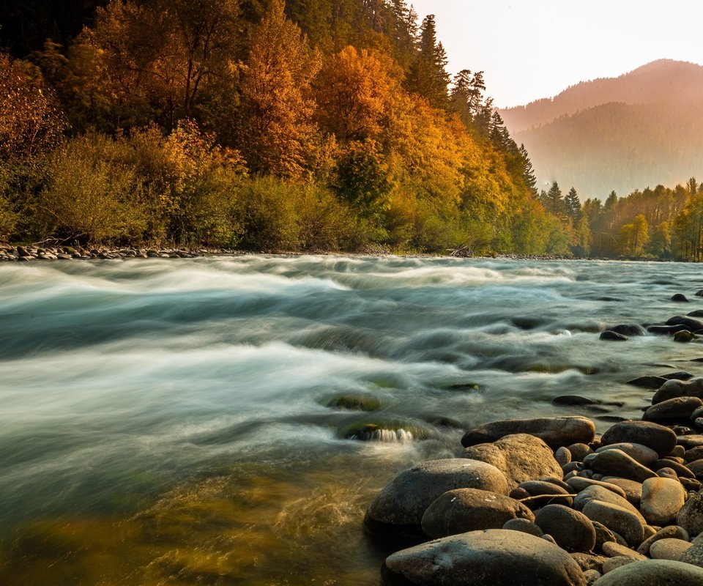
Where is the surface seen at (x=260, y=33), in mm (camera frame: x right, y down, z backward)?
(-5328, -15172, -31328)

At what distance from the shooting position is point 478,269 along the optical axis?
2308 cm

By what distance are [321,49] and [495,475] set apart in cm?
5252

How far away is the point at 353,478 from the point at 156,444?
75.1 inches

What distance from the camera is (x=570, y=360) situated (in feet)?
24.5

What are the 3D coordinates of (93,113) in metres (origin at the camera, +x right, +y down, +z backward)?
(-15.50, -10.75, -32.19)

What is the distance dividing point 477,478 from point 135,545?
2.04 m

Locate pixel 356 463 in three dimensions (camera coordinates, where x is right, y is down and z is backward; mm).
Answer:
(38, 1354, -4262)

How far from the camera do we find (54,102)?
28.5m

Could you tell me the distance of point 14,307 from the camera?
11047 millimetres

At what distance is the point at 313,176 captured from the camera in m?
33.1

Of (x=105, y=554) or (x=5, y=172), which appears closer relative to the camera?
(x=105, y=554)

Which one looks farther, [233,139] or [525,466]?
[233,139]

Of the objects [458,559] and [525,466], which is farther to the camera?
[525,466]

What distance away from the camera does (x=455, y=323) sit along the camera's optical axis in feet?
34.8

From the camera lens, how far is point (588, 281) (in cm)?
1972

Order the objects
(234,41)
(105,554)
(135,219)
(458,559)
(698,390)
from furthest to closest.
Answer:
(234,41)
(135,219)
(698,390)
(105,554)
(458,559)

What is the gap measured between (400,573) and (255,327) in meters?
7.64

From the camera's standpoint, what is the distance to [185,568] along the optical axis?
2.83 metres

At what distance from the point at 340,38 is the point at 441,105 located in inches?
535

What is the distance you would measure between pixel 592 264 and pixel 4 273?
33.5 meters

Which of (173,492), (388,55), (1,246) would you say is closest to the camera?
(173,492)

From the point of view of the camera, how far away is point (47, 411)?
5.63 m
